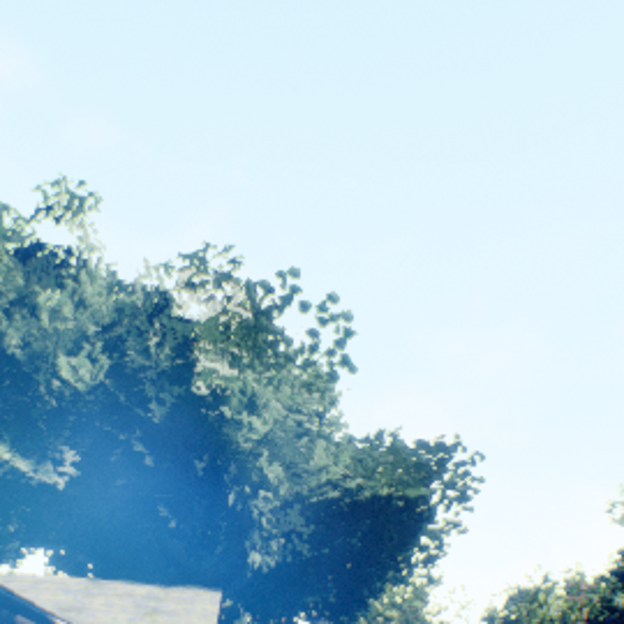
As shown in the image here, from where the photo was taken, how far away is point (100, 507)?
29.2 m

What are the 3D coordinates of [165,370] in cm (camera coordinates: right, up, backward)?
(-615, -259, -2999)

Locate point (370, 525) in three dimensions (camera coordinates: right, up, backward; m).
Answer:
(2.44, -9.36, -31.17)

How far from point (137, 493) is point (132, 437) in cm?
350

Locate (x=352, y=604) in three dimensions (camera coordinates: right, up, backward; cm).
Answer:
(181, -1352, -3245)

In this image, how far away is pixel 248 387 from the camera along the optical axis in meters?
27.2

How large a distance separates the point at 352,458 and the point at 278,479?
5143mm

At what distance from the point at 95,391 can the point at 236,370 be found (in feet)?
19.3

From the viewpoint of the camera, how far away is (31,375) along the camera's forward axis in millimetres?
30678

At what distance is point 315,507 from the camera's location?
103ft

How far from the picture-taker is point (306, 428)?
1158 inches

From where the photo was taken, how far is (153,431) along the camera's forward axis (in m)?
28.8

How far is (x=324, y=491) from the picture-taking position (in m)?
30.9

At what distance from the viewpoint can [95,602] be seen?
22.7 metres

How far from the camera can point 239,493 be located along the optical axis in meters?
26.6
